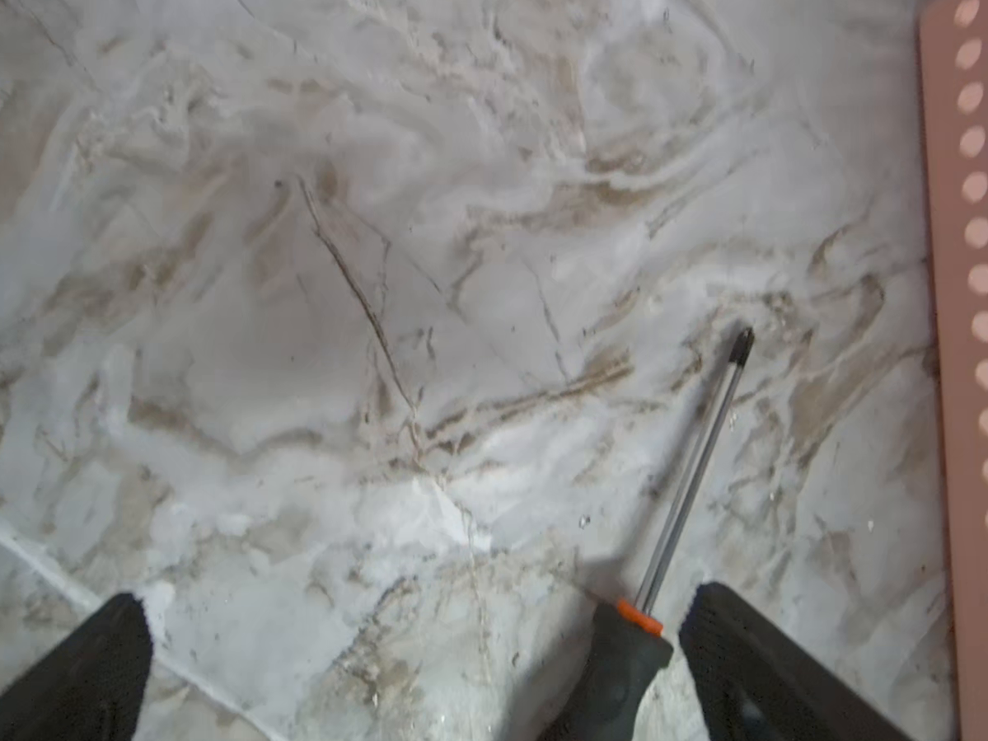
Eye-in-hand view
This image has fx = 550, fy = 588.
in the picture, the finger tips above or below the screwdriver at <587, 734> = above
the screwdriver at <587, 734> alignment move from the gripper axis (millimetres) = 52 to the right, 95 down
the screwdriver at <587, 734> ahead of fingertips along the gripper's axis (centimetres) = 3.2
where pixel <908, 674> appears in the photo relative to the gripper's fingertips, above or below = below
